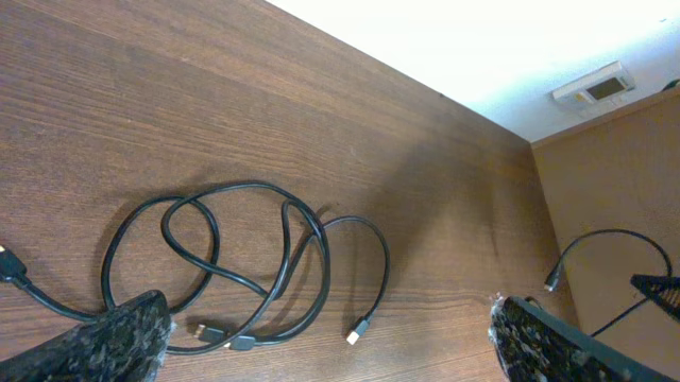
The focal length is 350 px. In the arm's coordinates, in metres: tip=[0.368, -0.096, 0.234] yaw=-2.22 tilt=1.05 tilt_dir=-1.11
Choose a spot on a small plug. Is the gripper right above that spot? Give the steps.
Small plug: pixel (359, 328)
Spot straight below the gripper: (150, 335)
Error right in the picture ≈ 0.216 m
Error up in the picture ≈ 0.015 m
Picture right, in the arm's axes = (cos(yaw), sin(yaw)) = (cos(-2.22), sin(-2.22)) = (-0.605, -0.797)
Picture up, in the arm's axes = (-sin(yaw), cos(yaw)) = (0.797, -0.605)
Move = error right × picture right + error up × picture up = 0.216 × (-0.605, -0.797) + 0.015 × (0.797, -0.605) = (-0.119, -0.181) m
Target = tip + move = (0.368, -0.096) + (-0.119, -0.181) = (0.249, -0.277) m
Distance to move = √((-0.119)² + (-0.181)²) = 0.217 m
Lined up (within 0.02 m)? 0.217 ≥ 0.02, so no
